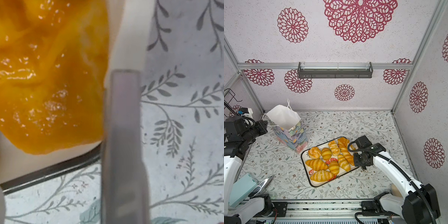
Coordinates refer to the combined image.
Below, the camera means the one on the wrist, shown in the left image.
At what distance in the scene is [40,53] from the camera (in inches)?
5.27

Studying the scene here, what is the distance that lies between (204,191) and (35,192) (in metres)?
0.104

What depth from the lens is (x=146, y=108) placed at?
18.7 cm

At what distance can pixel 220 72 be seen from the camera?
185 mm

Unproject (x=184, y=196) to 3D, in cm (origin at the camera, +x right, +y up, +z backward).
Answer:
(4.2, -4.7, -20.1)

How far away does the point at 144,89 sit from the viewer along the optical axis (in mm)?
184

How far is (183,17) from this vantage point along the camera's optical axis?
0.177 m

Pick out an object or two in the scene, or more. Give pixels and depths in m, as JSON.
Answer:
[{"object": "plaited loaf", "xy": [28, 23], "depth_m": 0.136}]

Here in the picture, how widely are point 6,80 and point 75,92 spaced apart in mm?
33

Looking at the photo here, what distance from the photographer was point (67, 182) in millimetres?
194

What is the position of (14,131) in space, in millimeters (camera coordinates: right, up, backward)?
(-46, -9, -140)

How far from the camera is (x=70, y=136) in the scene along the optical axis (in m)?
0.141

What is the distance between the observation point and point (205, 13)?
178 mm
